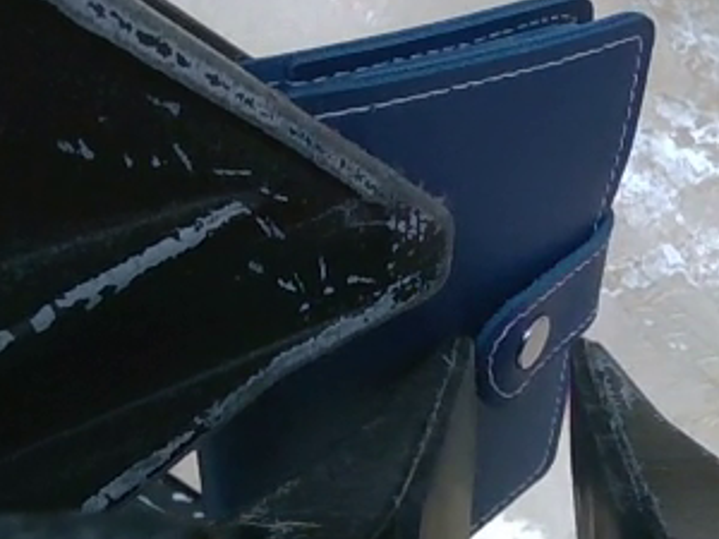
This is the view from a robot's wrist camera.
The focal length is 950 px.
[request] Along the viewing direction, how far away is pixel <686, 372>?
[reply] Roughly 13.5 inches
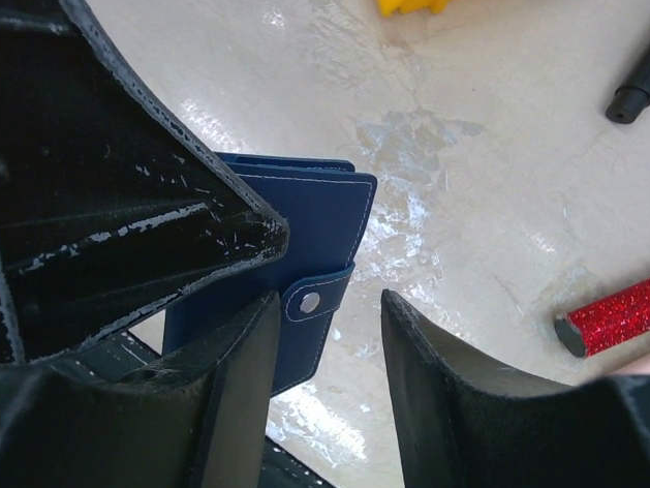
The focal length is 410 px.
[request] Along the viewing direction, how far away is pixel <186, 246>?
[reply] Roughly 4.3 inches
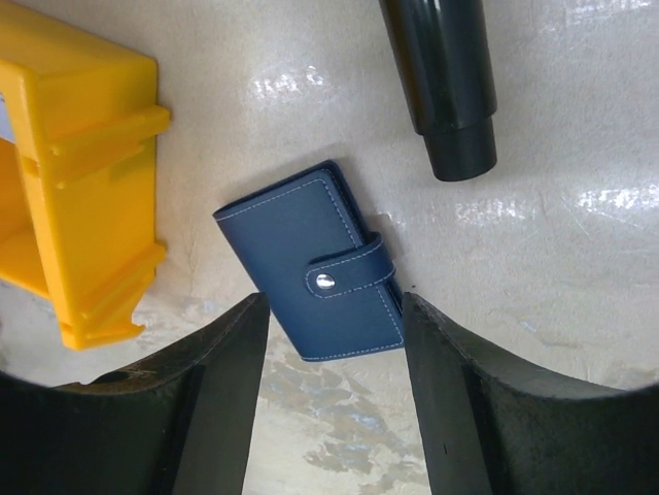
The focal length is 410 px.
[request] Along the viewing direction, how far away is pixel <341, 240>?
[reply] Roughly 7.6 inches
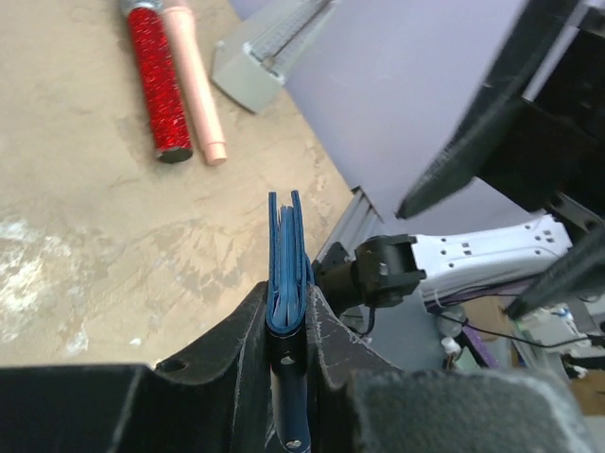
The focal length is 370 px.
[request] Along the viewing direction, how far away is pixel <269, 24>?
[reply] Roughly 19.7 inches
